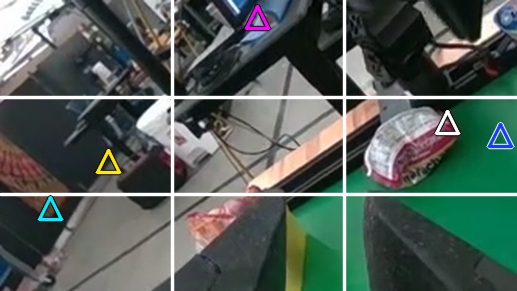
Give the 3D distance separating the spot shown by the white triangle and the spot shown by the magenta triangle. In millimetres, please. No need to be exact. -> 727 millimetres
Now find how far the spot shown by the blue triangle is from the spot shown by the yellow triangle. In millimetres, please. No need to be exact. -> 5553 millimetres
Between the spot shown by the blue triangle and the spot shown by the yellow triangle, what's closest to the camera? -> The spot shown by the blue triangle
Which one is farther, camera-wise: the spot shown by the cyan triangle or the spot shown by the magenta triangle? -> The spot shown by the cyan triangle
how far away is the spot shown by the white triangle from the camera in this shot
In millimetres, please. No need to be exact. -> 560 millimetres
